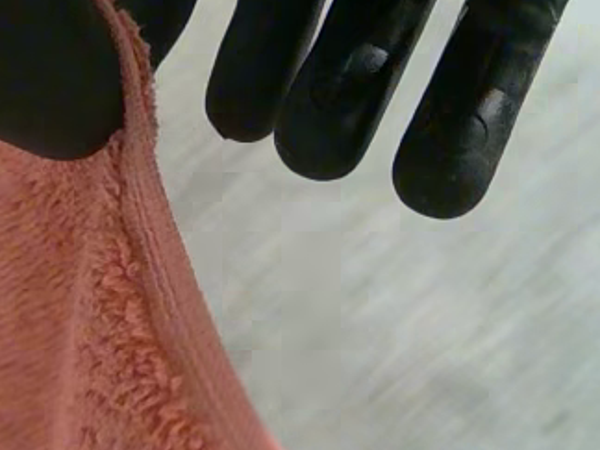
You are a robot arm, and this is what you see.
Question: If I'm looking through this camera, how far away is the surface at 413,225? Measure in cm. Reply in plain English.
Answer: Close to 65.4 cm.

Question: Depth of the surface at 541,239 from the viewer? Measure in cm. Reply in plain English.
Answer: Close to 66.0 cm.

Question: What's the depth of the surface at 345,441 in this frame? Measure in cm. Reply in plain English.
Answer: Estimated at 58.7 cm.

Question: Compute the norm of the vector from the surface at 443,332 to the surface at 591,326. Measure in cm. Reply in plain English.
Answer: ~12.3 cm

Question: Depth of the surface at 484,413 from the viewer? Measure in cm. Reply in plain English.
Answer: About 60.6 cm from the camera.

